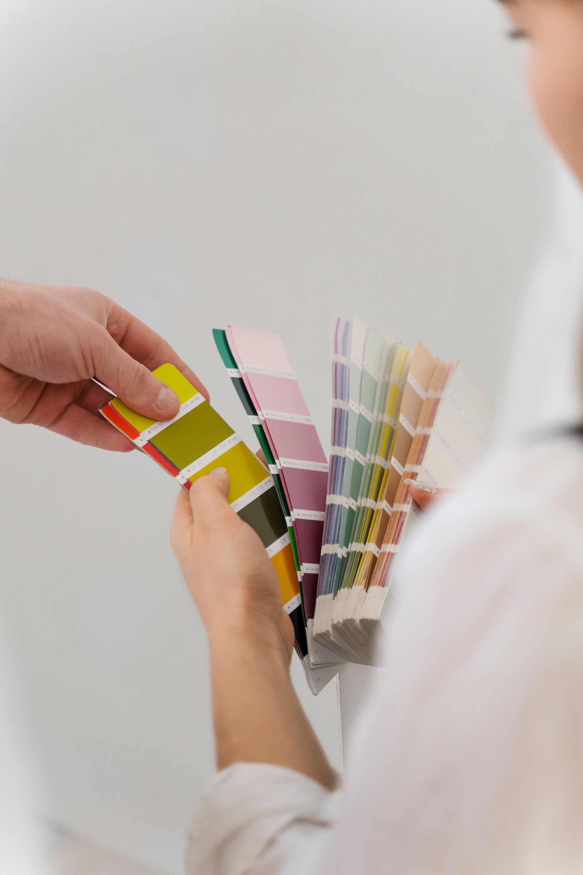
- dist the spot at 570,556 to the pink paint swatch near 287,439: 27.9 centimetres
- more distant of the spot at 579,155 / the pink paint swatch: the pink paint swatch
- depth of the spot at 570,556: 33.1 centimetres
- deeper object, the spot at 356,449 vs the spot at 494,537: the spot at 356,449
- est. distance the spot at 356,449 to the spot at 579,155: 24.1 centimetres
